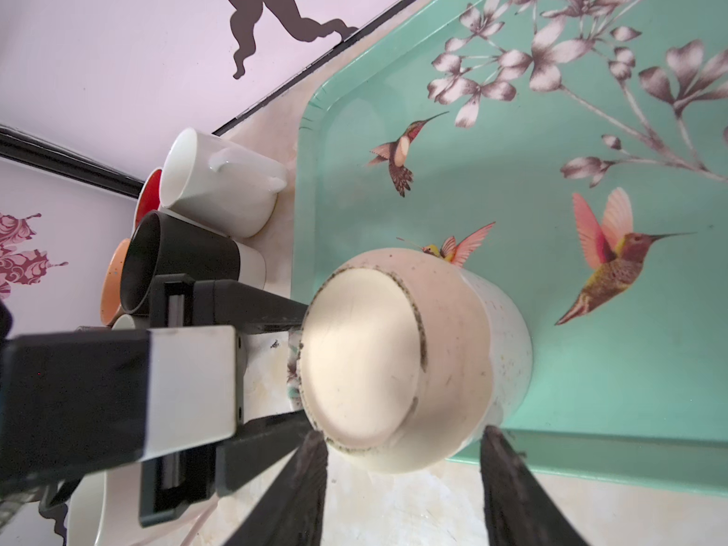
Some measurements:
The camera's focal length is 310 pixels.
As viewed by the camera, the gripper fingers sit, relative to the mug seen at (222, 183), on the right.
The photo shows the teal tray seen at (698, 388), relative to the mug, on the right.
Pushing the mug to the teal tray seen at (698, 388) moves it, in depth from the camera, closer
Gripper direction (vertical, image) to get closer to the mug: up.
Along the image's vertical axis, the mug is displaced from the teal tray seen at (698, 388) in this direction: up.
